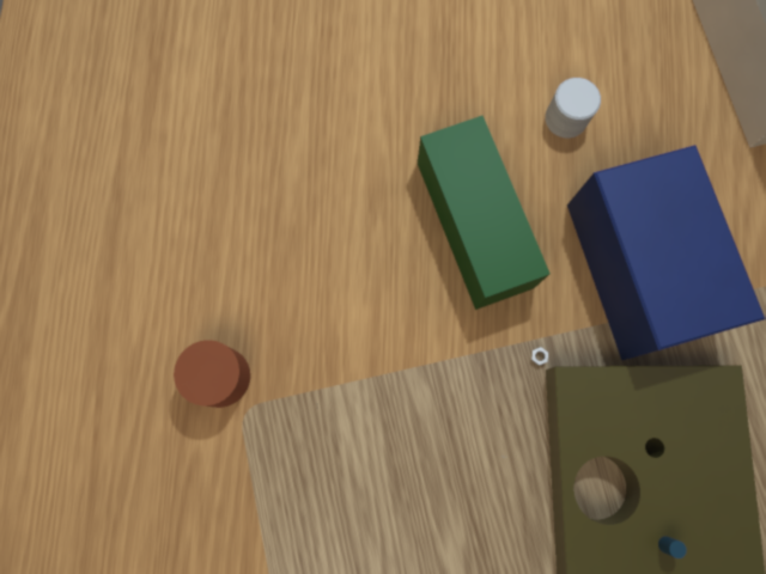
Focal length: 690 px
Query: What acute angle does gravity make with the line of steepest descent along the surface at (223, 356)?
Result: about 90°
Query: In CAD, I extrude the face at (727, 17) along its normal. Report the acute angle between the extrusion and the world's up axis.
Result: about 90°
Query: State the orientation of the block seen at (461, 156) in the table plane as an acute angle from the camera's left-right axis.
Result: about 70°
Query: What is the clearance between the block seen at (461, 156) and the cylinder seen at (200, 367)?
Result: about 6 in
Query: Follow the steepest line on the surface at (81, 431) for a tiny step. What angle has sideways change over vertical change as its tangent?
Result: about 90°
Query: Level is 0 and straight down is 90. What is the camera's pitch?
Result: about 78°
